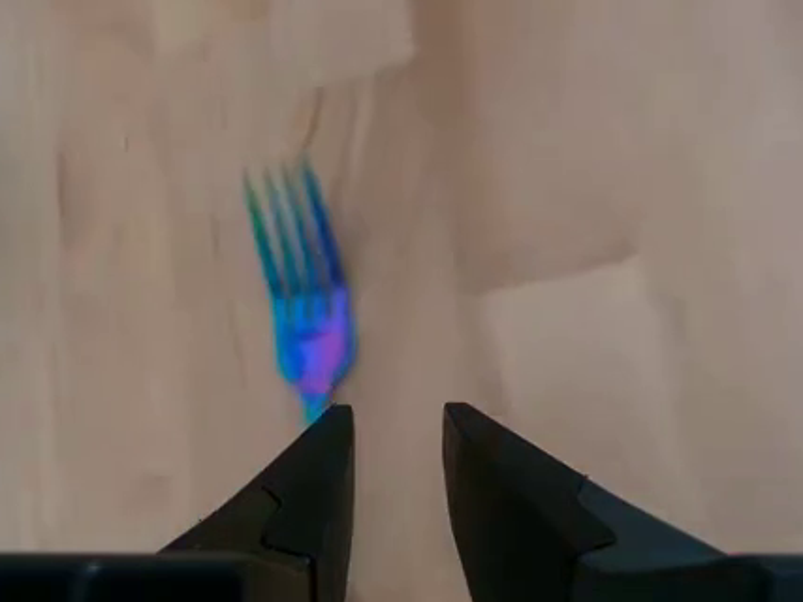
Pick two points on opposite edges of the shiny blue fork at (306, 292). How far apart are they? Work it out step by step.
Real size ≈ 2.4 cm
Edge pixels: (270, 300), (344, 285)
Apparent size = √((344 - 270)² + (300 - 285)²) = 76 px
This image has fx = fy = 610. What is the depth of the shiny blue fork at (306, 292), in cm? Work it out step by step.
Distance = focal length · real size / apparent size = 610 · 2.4 / 76 = 19.3 cm
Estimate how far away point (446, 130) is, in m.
0.180
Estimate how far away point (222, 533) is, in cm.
6.0
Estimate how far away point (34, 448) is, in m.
0.204
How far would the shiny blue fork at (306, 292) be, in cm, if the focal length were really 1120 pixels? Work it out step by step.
Distance = focal length · real size / apparent size = 1120 · 2.4 / 76 = 35.4 cm
